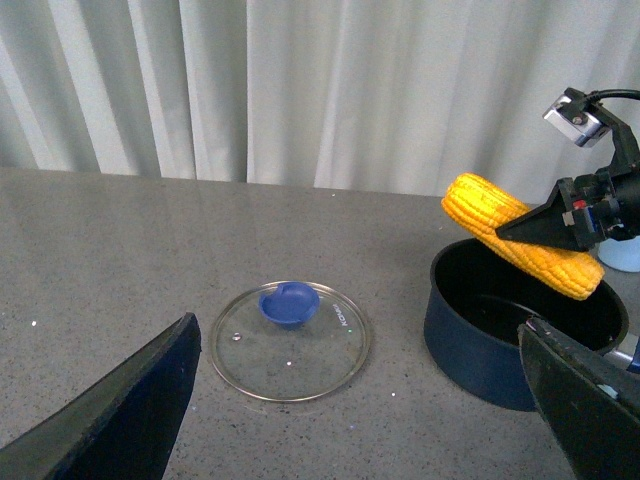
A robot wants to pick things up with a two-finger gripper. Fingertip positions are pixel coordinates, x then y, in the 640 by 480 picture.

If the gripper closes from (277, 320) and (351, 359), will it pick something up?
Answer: No

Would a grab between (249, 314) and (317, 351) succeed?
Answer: Yes

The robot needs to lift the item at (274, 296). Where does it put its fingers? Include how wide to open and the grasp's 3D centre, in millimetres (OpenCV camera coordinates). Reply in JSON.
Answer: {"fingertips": [[250, 326], [329, 322]], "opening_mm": 81, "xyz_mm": [-30, 81, 413]}

